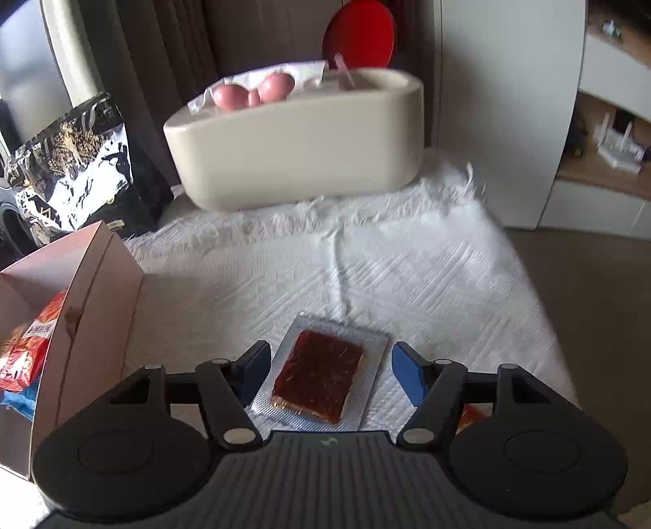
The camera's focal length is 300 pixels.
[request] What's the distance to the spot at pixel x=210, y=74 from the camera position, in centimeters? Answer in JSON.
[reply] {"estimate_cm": 48.6}
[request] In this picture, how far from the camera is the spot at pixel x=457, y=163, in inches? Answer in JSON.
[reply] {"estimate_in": 11.2}
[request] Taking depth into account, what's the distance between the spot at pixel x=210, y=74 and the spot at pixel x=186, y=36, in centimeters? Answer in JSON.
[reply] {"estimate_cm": 11.2}
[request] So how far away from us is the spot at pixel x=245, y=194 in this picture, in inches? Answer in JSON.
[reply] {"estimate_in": 10.2}
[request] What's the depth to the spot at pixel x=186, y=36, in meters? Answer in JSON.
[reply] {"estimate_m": 0.379}
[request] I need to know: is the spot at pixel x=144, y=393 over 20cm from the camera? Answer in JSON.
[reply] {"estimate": false}
